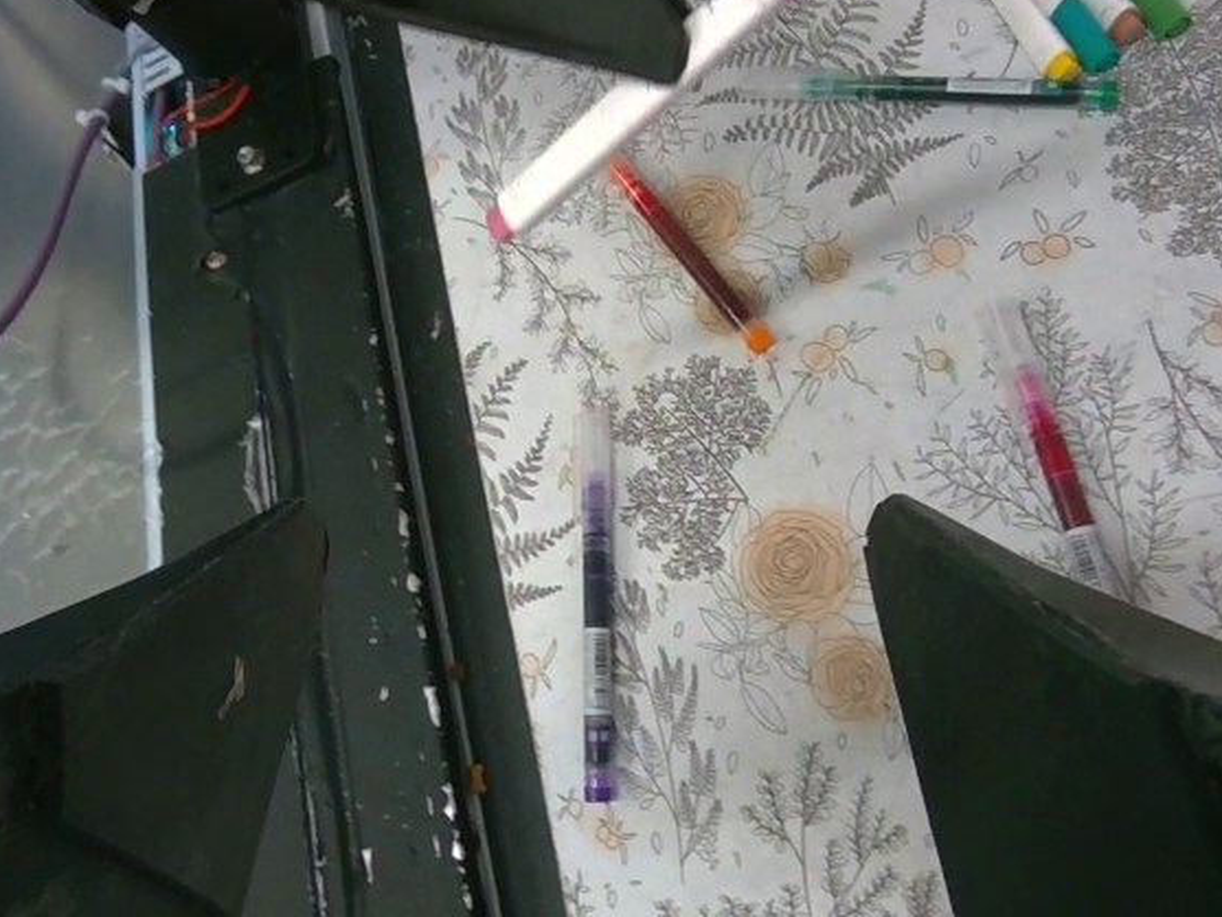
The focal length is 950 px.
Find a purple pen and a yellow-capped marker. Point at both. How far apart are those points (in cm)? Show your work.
Purple pen: pixel (595, 424), depth ≈ 36.6 cm
Yellow-capped marker: pixel (1027, 23), depth ≈ 35.8 cm
Difference across the image ≈ 22.5 cm
Depth difference = 36.6 − 35.8 = 0.8 cm
Total distance = √(difference across the image² + depth difference²) = √(22.5² + 0.8²) = 22.5 cm
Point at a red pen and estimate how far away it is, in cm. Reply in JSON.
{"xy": [1027, 400], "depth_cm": 31.3}
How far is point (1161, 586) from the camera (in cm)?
29.0
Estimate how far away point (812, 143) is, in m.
0.382
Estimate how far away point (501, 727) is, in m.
0.349
